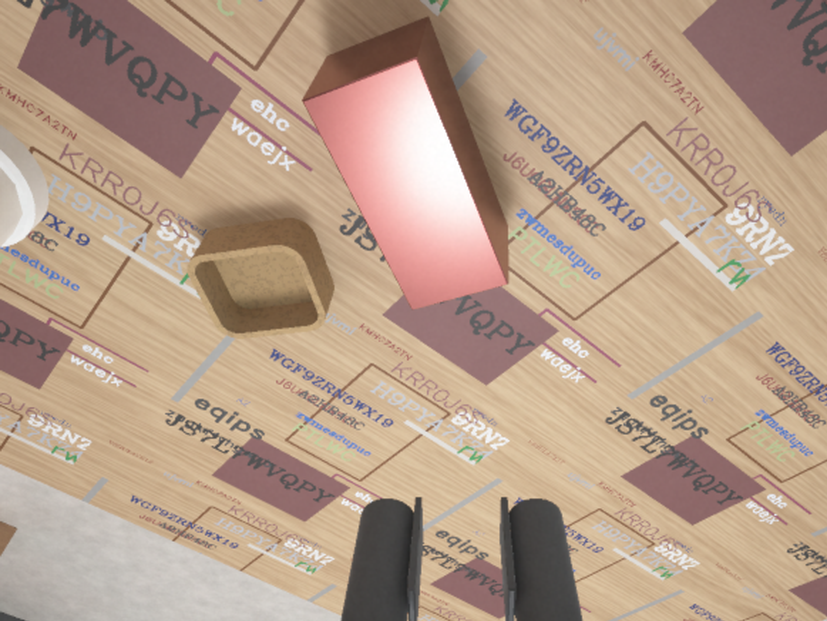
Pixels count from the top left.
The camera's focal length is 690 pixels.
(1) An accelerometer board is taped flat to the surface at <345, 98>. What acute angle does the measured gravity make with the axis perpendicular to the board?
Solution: 0°.
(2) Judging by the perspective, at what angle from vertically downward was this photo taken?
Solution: 39°.
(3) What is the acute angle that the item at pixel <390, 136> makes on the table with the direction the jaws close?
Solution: 70°.
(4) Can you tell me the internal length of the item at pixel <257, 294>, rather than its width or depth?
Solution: 6.9cm.
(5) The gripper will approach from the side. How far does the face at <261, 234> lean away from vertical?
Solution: 0°.
